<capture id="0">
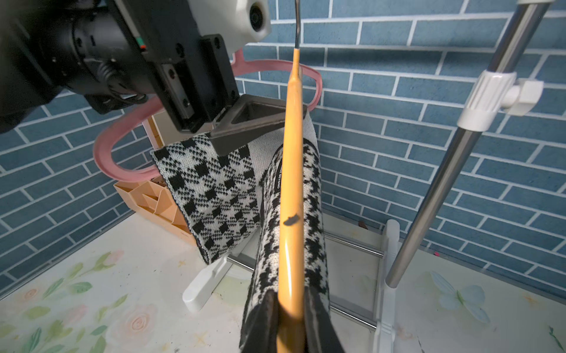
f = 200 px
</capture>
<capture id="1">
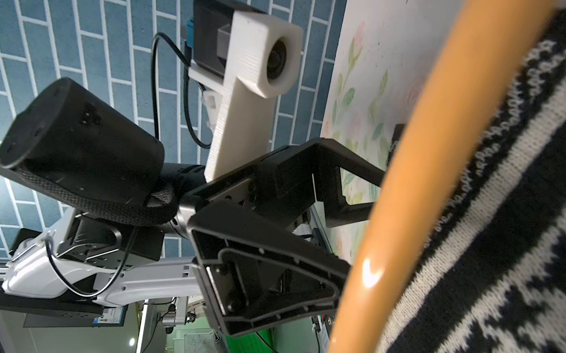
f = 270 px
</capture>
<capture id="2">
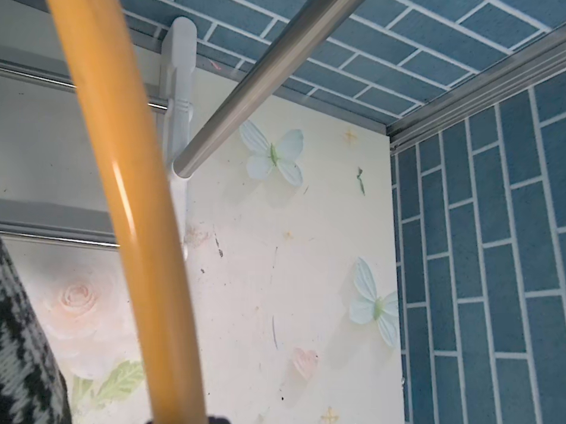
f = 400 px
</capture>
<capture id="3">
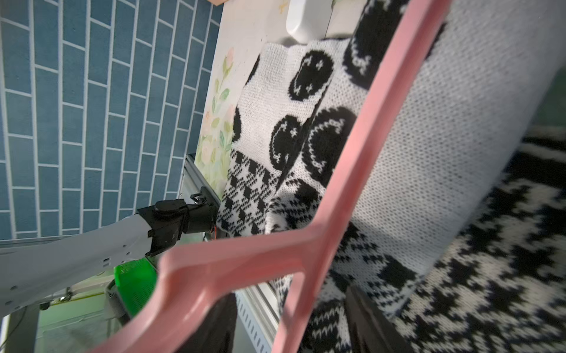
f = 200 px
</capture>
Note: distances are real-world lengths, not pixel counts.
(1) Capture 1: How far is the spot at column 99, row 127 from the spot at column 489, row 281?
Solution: About 22.4cm
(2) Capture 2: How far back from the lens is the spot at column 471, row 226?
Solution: About 65.5cm
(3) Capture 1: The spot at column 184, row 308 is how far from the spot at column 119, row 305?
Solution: About 49.7cm
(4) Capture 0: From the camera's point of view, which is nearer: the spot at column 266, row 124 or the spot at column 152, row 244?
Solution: The spot at column 266, row 124
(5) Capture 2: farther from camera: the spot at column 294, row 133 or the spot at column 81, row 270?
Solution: The spot at column 294, row 133
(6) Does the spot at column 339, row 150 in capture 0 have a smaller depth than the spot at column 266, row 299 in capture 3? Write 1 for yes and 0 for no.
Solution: 0
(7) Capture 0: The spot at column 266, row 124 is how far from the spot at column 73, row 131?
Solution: About 68.0cm
